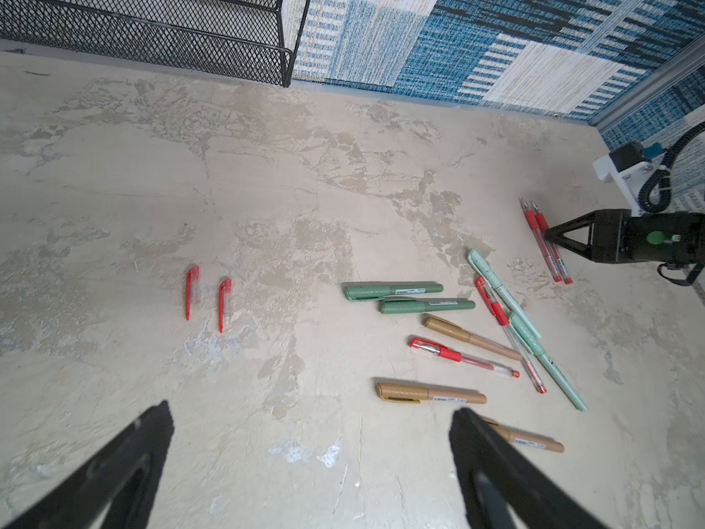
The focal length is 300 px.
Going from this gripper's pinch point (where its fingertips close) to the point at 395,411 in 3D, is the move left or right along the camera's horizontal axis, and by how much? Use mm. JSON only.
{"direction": "right", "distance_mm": 57}

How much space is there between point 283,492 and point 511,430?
0.885 ft

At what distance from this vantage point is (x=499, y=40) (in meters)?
0.533

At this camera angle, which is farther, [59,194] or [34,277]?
[59,194]

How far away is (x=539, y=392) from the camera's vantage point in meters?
0.416

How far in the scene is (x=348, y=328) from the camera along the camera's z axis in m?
0.341

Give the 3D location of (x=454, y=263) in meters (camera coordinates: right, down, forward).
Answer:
(0.137, -0.003, 0.439)

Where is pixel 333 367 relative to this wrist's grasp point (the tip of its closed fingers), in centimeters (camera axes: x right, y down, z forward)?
(-0.8, 5.4, 22.4)

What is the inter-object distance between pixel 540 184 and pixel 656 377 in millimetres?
321

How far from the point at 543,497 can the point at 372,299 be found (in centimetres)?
28.8

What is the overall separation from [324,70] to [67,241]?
0.430 meters

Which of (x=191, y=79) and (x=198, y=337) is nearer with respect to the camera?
(x=198, y=337)

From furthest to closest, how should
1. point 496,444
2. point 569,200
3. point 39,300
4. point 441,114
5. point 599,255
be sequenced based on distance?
point 569,200
point 441,114
point 599,255
point 39,300
point 496,444

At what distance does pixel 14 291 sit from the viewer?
0.224 m

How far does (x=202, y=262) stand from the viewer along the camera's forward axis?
0.299 m

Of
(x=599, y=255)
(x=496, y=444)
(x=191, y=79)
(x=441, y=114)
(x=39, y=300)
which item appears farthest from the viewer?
(x=441, y=114)

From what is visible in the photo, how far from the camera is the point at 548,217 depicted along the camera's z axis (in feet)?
1.843

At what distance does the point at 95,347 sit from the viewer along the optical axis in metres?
0.237

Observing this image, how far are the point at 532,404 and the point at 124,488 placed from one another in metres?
0.450

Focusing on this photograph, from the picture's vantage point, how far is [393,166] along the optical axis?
1.519 feet

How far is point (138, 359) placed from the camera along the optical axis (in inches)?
9.74

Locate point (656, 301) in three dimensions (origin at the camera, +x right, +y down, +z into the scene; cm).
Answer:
(50.6, 5.7, 58.6)

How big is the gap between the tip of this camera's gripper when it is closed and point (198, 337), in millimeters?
226

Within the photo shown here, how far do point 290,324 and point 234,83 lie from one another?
333 millimetres

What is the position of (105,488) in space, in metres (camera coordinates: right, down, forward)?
(-0.051, 0.044, 0.056)

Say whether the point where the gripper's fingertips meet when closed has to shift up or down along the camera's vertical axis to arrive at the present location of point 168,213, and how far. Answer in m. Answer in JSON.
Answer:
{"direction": "up", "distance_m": 0.101}
